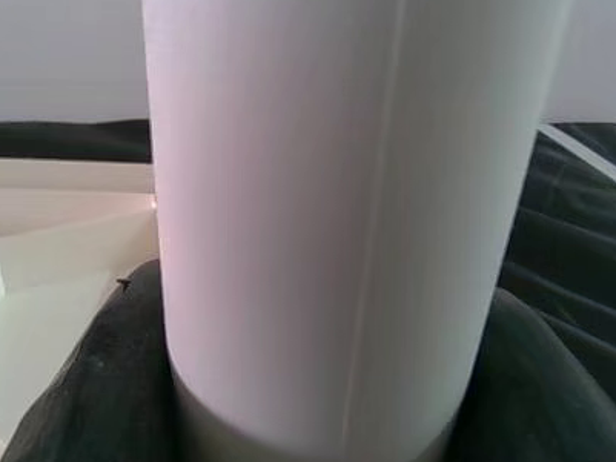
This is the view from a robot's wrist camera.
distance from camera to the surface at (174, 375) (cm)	7
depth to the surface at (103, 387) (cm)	6
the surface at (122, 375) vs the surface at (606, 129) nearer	surface at (122, 375)
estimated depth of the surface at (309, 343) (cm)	6
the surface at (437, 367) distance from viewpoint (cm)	6
